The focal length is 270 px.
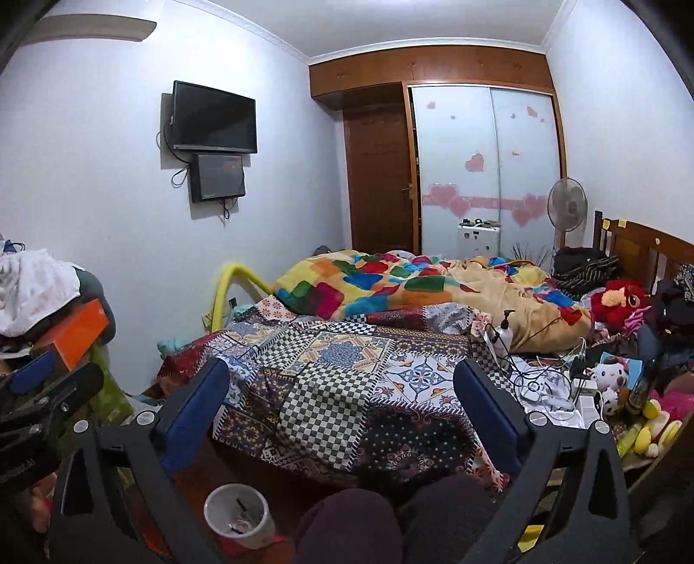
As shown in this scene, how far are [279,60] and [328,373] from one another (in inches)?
103.37

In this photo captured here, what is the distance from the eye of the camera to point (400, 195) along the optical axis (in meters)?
2.99

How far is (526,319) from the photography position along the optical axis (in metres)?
0.74

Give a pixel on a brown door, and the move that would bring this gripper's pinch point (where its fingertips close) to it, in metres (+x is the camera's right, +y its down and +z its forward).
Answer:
(382, 174), offset (0.518, -1.392, 2.860)

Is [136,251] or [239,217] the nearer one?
[136,251]

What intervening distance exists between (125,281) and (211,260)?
1.995ft

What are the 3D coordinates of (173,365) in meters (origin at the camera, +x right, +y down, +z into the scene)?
(-0.524, 0.248, 0.703)

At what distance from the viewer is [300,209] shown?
7.978 ft

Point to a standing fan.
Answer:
[566, 208]

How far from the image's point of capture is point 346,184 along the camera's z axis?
320.5cm

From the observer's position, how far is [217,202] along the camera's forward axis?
1.52 m

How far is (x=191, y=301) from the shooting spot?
4.610 ft

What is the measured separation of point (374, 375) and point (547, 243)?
7.905ft

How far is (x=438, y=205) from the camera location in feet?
7.56

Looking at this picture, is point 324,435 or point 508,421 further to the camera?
point 324,435

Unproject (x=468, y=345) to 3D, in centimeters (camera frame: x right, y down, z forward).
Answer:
(38.0, 17.0, 70.8)

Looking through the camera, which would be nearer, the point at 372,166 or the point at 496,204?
the point at 496,204

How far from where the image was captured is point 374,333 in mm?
824

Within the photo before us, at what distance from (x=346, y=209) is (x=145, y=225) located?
101.26 inches
